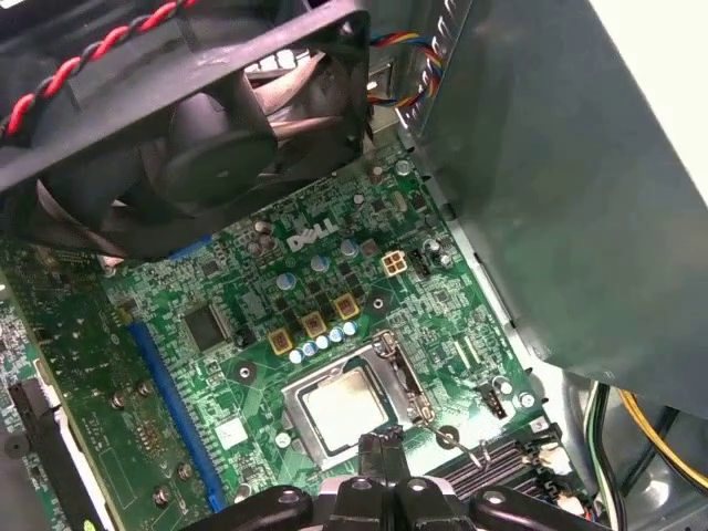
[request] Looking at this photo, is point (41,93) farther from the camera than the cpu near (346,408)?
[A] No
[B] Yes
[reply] A
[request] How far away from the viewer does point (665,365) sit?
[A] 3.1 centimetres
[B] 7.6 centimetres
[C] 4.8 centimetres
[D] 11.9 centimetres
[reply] D
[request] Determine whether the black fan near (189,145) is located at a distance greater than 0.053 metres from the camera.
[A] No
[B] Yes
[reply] B
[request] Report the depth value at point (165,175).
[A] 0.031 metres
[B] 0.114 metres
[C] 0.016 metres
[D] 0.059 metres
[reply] B
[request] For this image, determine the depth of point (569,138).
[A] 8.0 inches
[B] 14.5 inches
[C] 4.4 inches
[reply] C
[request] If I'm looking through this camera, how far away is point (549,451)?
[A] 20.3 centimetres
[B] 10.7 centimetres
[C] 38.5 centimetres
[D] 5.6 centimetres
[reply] A
